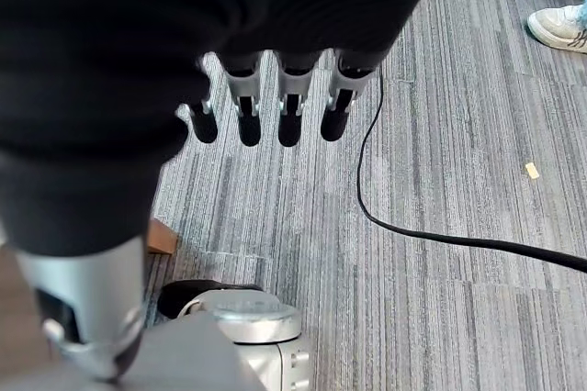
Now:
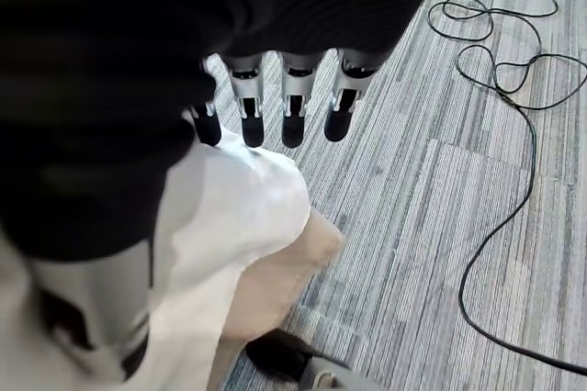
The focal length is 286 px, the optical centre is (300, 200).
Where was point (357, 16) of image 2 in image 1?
on the gripper
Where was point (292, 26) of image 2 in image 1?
on the gripper
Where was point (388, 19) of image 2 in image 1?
on the gripper
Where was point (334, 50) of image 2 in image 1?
on the gripper
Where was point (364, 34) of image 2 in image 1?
on the gripper
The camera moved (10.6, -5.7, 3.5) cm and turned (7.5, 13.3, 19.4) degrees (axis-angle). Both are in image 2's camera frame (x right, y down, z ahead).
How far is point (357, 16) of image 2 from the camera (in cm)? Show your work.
In image 1: it moves with the camera, so can't triangulate
Depth: about 5.5 cm
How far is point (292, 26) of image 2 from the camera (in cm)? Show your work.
In image 1: it moves with the camera, so can't triangulate
Depth: about 6.8 cm
